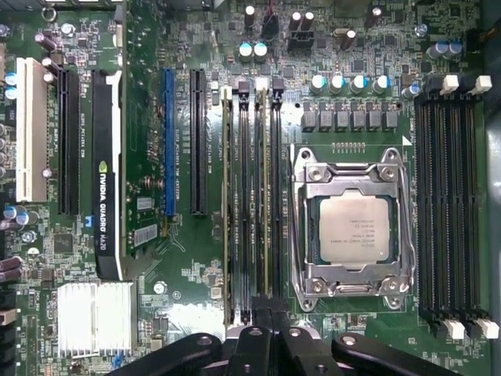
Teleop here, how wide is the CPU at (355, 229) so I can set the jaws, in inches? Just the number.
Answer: 1.7
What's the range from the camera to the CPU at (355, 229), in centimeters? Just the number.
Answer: 19.1
